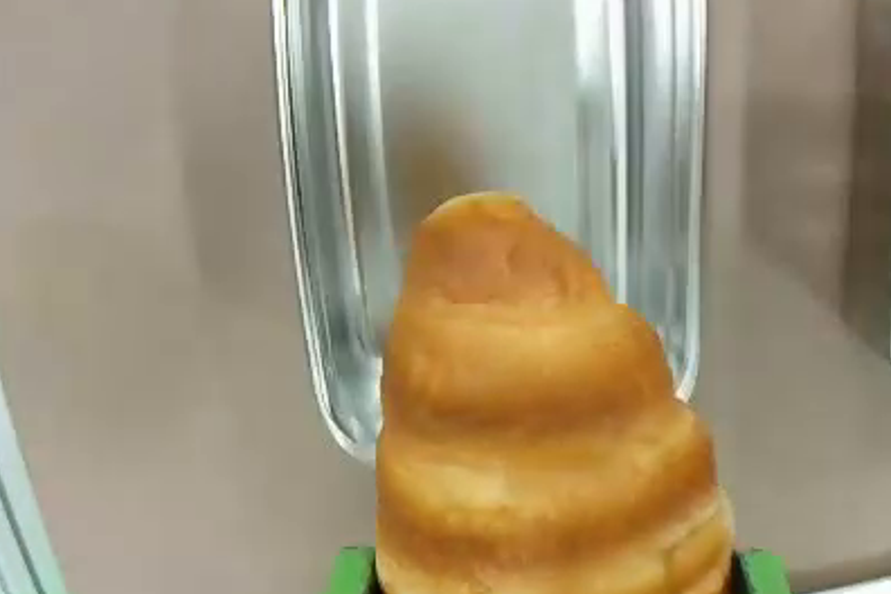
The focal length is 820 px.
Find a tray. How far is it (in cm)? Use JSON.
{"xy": [493, 25], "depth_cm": 27.1}
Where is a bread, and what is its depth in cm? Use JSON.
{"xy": [552, 514], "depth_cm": 11.2}
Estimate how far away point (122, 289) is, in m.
0.281
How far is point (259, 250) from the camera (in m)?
0.288
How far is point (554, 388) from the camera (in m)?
0.113
